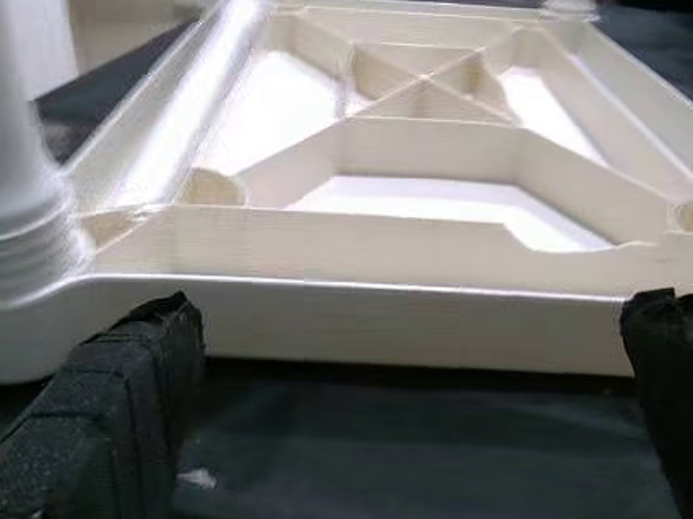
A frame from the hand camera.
### Quick one: the point at (685, 302) or the point at (112, 506), which is farther out from the camera?
A) the point at (685, 302)
B) the point at (112, 506)
A

### i need the depth for the point at (125, 278)
A) 5.1 inches
B) 15.3 inches
C) 8.8 inches
C

### Tell me if the point at (546, 180) is farther away than the point at (490, 34).
A) No
B) Yes
A

